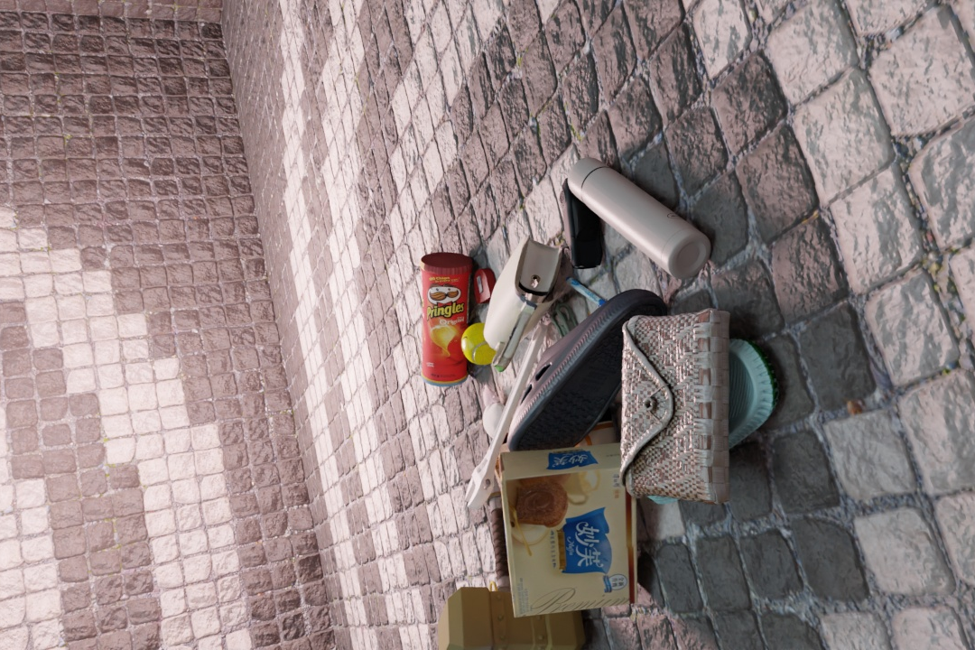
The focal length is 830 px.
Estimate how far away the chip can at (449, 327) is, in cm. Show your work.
Edge pixels: (446, 252), (446, 387)
True size parallel to the image plane ≈ 22.6 cm
Size in the image = 387 − 252 = 135 px
Distance from the camera = focal length × true size / size in the image = 830 × 22.6 / 135 = 138.9 cm
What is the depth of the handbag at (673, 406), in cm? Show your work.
Edge pixels: (682, 313), (681, 500)
True size parallel to the image plane ≈ 18.2 cm
Size in the image = √((682 − 681)² + (500 − 313)²) = 187 px
Distance from the camera = focal length × true size / size in the image = 830 × 18.2 / 187 = 80.8 cm
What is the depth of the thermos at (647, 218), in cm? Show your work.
Edge pixels: (571, 166), (704, 266)
True size parallel to the image plane ≈ 18.3 cm
Size in the image = √((704 − 571)² + (266 − 166)²) = 166 px
Distance from the camera = focal length × true size / size in the image = 830 × 18.3 / 166 = 91.5 cm
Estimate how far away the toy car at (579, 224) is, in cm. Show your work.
Edge pixels: (566, 179), (577, 268)
True size parallel to the image plane ≈ 11.0 cm
Size in the image = √((577 − 566)² + (268 − 179)²) = 90 px
Distance from the camera = focal length × true size / size in the image = 830 × 11.0 / 90 = 101.4 cm
